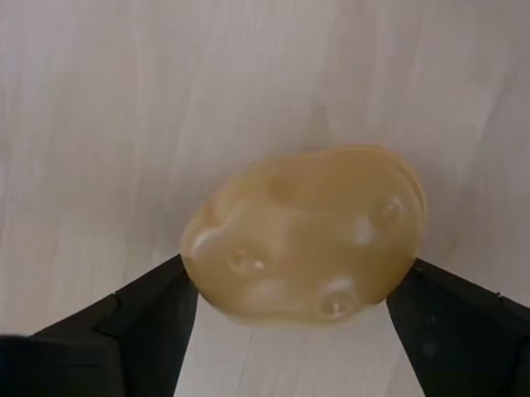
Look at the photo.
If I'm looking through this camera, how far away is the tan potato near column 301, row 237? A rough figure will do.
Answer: It's 8cm away.
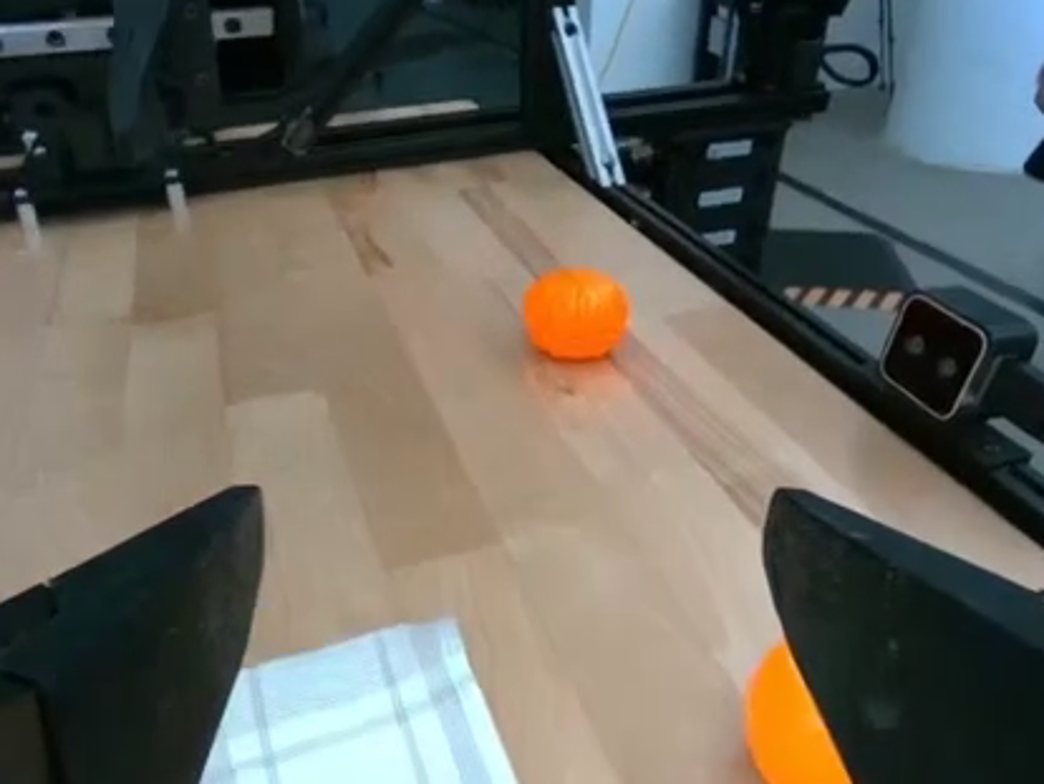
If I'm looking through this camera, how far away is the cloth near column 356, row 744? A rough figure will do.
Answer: It's 23cm away.
